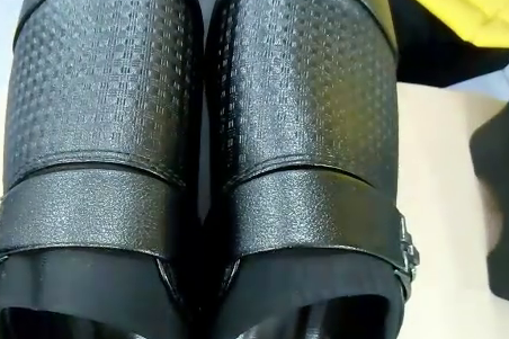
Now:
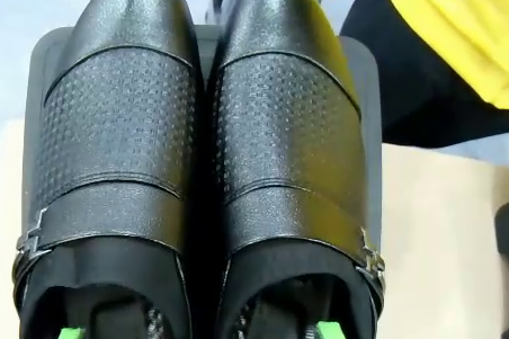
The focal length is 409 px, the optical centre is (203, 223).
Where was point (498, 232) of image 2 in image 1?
[473, 155]
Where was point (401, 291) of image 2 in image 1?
hidden
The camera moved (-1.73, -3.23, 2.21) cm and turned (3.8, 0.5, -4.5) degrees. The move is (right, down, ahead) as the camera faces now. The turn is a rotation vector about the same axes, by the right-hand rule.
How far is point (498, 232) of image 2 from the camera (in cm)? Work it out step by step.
In image 1: (473, 155)
Lens distortion: too large to triangulate
Depth by eye ≈ 33.4 cm
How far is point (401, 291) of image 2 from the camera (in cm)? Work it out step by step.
In image 1: hidden, so can't triangulate
Depth by eye ≈ 31.8 cm
